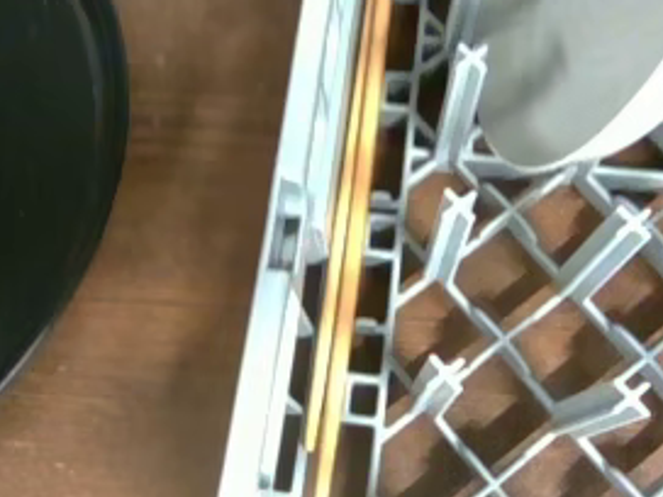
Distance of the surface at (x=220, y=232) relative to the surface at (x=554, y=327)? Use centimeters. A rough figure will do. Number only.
15
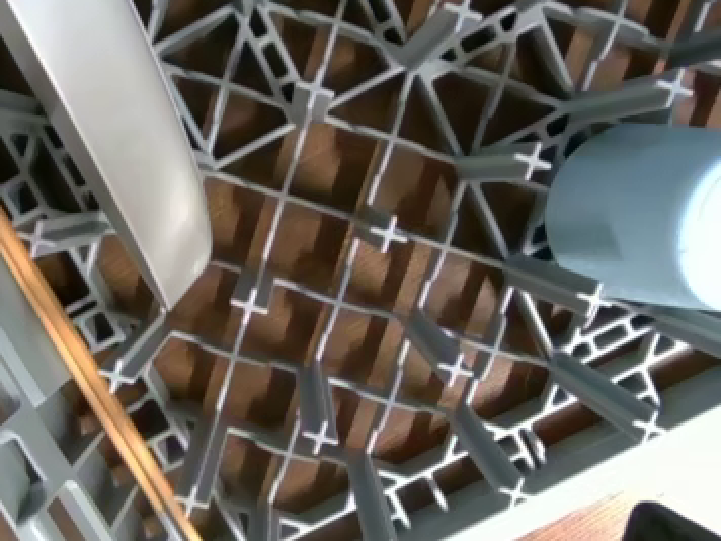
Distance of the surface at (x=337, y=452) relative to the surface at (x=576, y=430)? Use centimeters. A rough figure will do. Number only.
12
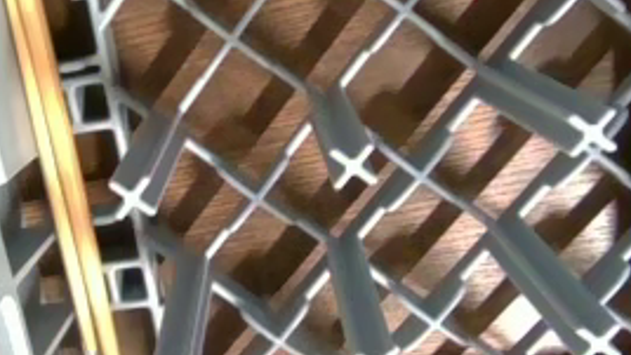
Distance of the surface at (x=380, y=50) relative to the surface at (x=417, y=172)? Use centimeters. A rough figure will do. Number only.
5
